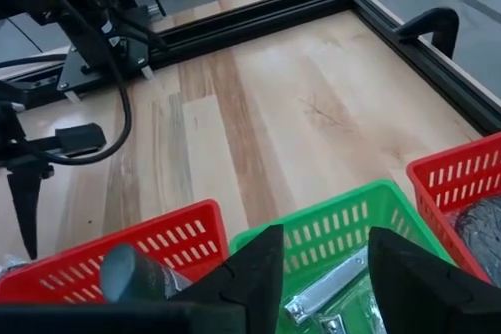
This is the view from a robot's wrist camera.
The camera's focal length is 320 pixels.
Prompt: Forward gap along the gripper's axis between gripper tips and the green tray at x=327, y=228, in m? Digits only.
Response: 0.098

Prompt: From the tips of the fingers, how far forward along the approach axis is the red tray at x=467, y=173, in m? Digits only.
Response: 0.123

Prompt: What side-to-side motion aligns the claw with the green tray at x=327, y=228, in m?
Response: 0.011 right

Prompt: Give the lateral move that would center the gripper on the red tray at x=467, y=173. I need it in m.
Response: 0.113 right

